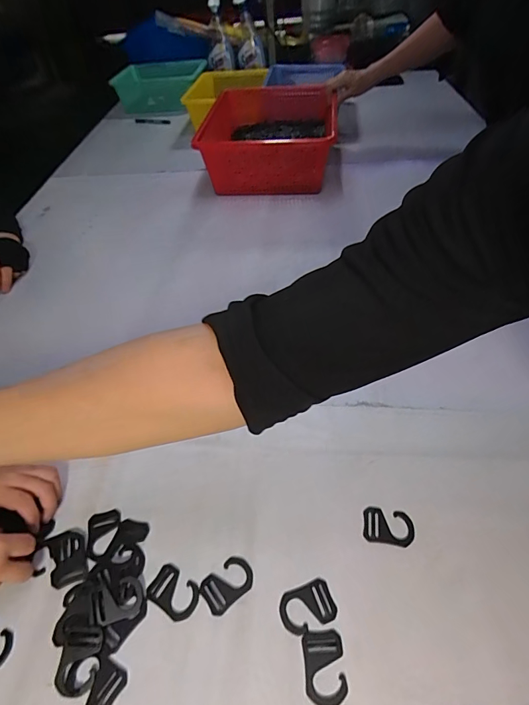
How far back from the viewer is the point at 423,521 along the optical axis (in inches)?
15.98

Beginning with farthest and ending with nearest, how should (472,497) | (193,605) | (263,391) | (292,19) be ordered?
(292,19)
(472,497)
(193,605)
(263,391)

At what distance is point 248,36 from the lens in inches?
52.89

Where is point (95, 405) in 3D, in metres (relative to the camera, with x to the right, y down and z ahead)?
(-0.113, 0.036, 0.263)

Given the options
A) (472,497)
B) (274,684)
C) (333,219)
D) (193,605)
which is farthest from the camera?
(333,219)

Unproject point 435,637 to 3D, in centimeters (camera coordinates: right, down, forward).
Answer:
(14.9, 24.9, 34.3)

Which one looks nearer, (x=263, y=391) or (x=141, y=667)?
(x=263, y=391)

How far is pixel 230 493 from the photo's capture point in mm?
440

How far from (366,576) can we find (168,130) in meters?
1.347

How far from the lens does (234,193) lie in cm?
89.1

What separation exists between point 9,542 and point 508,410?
560mm

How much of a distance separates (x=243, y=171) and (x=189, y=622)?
798 mm

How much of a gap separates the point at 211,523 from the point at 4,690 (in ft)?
0.711

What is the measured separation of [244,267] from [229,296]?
69 mm

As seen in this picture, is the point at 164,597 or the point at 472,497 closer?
the point at 164,597

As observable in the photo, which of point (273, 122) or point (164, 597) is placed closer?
point (164, 597)

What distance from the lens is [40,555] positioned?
411 mm

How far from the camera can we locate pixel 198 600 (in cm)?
37.4

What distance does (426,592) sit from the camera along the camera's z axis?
366 millimetres

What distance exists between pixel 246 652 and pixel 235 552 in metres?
0.082

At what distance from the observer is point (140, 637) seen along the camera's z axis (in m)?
0.357

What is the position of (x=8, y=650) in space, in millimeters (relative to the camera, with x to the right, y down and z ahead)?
(-233, 272, 358)

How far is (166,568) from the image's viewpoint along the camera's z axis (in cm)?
39.5
